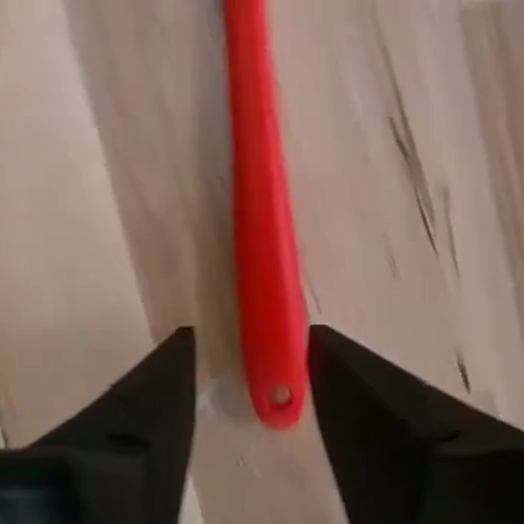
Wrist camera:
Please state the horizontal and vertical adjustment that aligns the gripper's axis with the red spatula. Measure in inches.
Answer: 0 to the right, 1 up
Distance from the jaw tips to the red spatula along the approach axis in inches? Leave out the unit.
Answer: 1
